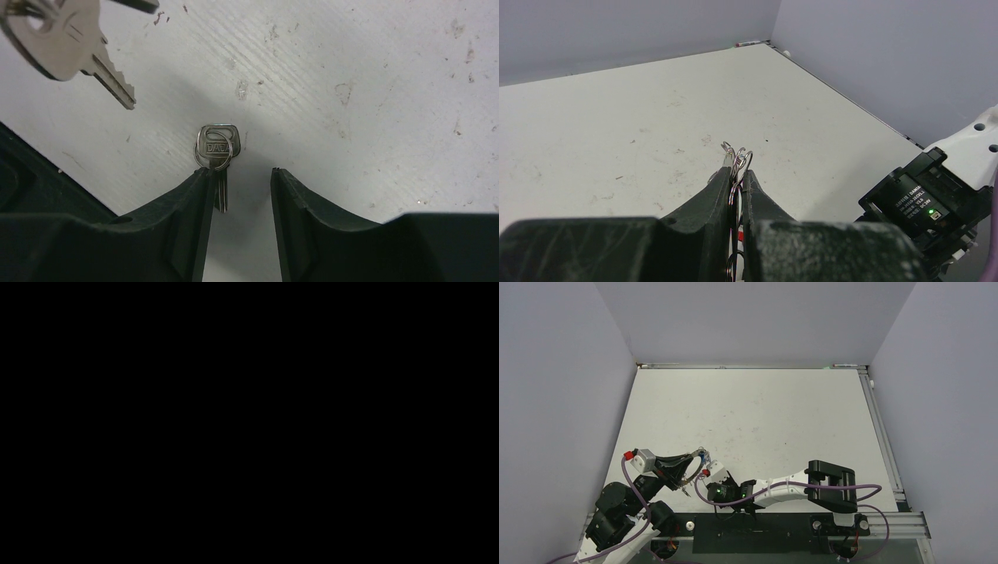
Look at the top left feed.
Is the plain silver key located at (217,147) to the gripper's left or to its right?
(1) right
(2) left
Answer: (2)
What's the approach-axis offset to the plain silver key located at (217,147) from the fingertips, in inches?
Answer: 0.5 in
